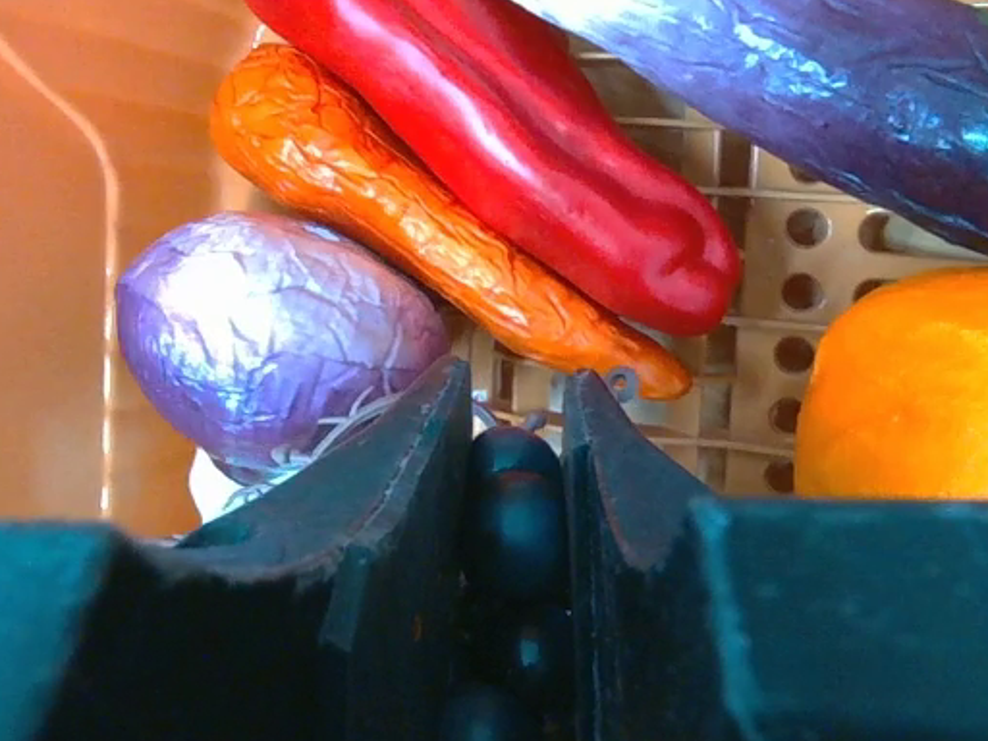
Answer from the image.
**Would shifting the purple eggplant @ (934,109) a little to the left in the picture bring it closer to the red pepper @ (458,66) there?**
yes

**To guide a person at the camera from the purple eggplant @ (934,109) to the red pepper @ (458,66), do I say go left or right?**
left

